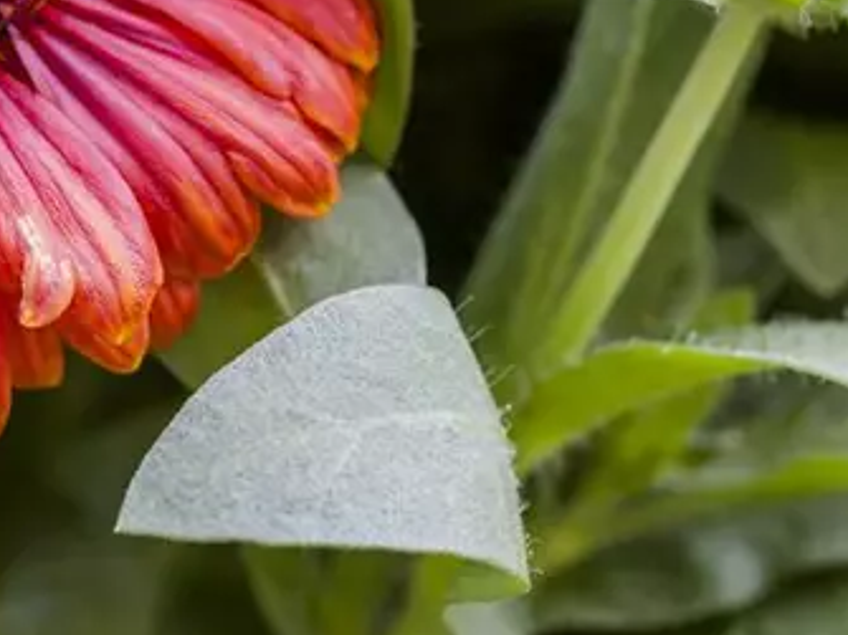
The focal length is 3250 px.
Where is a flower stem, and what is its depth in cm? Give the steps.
Position in the image: (651, 185)
Endpoints: (542, 373), (755, 1)
Apparent span = sqrt((755 - 542)^2 + (373 - 1)^2) = 429 px
Actual span ≈ 2.9 cm
Distance from the camera = focal length * actual span / apparent span = 3250 * 2.9 / 429 = 22.0 cm
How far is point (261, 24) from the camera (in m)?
0.210
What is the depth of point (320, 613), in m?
0.237
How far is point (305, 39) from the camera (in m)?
0.211
